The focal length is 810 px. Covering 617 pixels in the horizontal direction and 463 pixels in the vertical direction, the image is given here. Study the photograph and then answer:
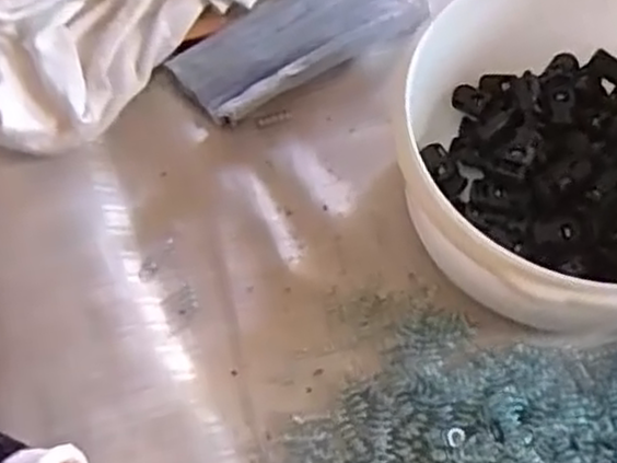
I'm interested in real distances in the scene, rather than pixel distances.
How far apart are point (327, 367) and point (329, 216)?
0.241 feet

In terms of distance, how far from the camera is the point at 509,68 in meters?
0.40

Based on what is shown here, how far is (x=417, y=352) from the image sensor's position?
35.2 centimetres

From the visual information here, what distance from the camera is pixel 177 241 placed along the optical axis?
1.280 ft

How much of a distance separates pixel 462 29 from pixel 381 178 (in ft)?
0.27

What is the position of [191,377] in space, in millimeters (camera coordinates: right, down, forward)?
(-51, 64, 359)

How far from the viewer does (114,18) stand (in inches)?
16.59

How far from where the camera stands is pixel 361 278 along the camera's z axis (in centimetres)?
37.5

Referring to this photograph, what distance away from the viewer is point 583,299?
294 millimetres

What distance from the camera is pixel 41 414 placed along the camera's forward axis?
34.8 centimetres

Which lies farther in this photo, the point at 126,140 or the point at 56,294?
the point at 126,140

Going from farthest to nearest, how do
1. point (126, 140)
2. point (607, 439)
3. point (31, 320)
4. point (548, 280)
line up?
point (126, 140) → point (31, 320) → point (607, 439) → point (548, 280)

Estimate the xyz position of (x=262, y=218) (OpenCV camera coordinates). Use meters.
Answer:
(-0.022, -0.006, 0.387)

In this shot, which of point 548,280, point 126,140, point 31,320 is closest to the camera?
point 548,280

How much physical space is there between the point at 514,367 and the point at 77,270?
0.20 meters

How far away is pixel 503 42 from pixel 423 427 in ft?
0.61

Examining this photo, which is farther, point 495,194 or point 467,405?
point 495,194

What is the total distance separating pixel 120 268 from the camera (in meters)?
0.38

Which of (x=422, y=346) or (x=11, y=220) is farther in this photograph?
(x=11, y=220)

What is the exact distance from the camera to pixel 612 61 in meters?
0.39

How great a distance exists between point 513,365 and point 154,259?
172mm

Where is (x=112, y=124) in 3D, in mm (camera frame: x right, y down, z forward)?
(-99, -54, 408)
